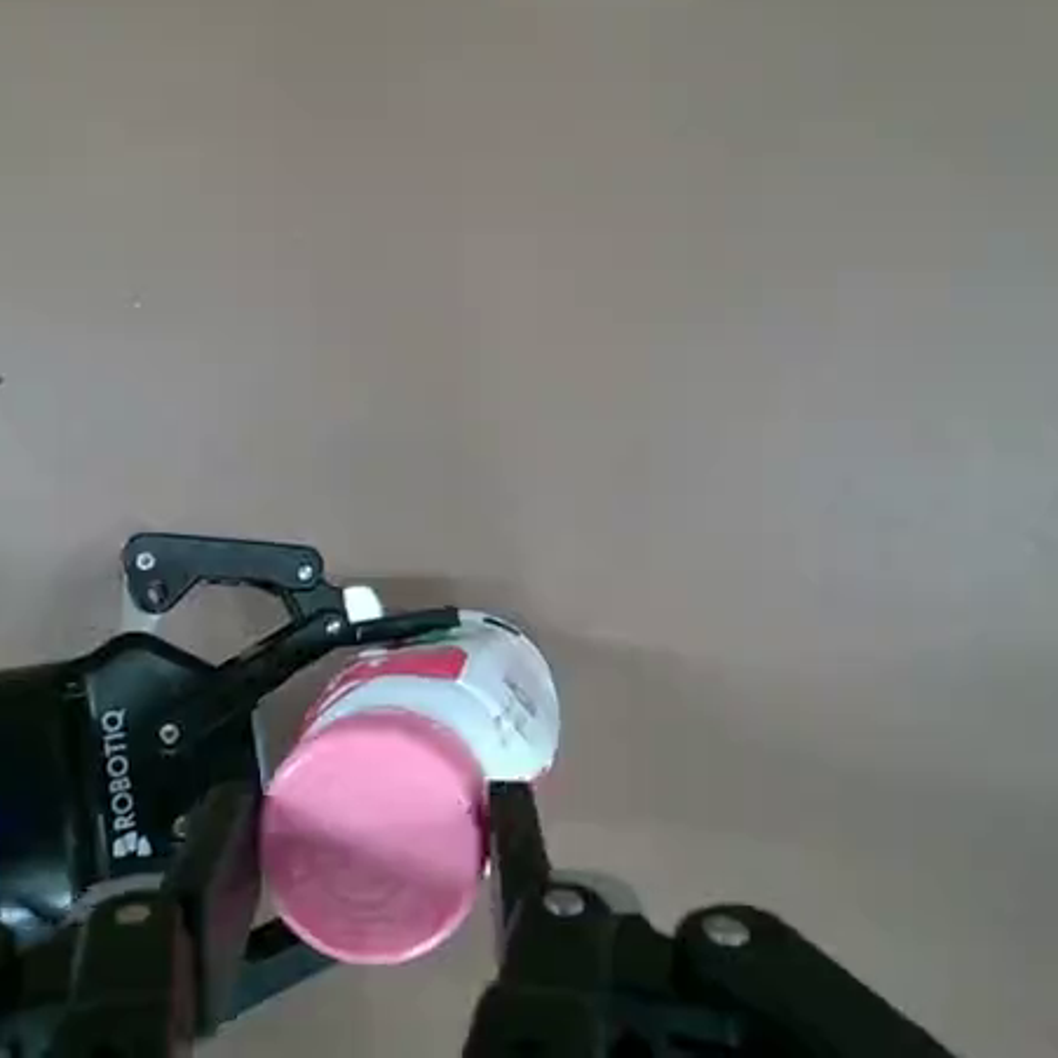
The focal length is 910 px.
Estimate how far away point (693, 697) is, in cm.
33.6
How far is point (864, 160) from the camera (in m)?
0.339
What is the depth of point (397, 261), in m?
0.359
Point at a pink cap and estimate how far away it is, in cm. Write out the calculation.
Location: (374, 841)
Edge pixels: (372, 711), (372, 962)
Apparent size = 962 − 711 = 251 px
True size ≈ 4.1 cm
Depth = focal length × true size / apparent size = 910 × 4.1 / 251 = 14.9 cm
